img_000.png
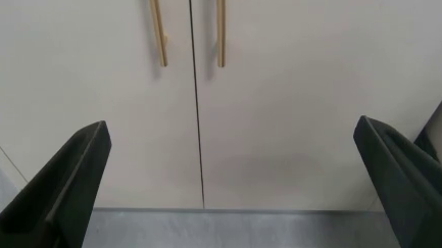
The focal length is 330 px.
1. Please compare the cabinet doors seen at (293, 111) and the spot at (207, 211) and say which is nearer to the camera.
The cabinet doors seen at (293, 111).
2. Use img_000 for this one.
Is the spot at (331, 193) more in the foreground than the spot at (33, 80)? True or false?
False.
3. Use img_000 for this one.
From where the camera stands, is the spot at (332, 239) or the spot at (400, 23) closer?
The spot at (400, 23).
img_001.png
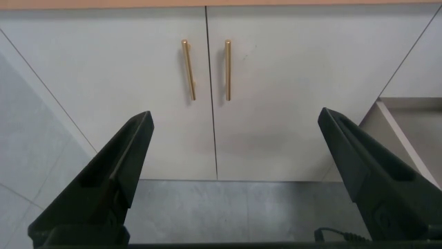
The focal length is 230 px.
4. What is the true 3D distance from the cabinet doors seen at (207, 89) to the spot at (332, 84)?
0.287 meters.
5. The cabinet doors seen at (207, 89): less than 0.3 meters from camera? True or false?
False.
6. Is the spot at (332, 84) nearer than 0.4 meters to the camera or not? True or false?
False.
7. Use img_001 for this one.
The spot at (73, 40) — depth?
0.436 meters.
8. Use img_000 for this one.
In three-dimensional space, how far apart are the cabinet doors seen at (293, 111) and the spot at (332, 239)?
0.485 meters.
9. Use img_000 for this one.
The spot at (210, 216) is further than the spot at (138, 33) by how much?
0.441 meters.
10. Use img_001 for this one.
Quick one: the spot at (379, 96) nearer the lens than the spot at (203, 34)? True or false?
False.
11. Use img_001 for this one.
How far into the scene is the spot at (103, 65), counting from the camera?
0.481 meters.
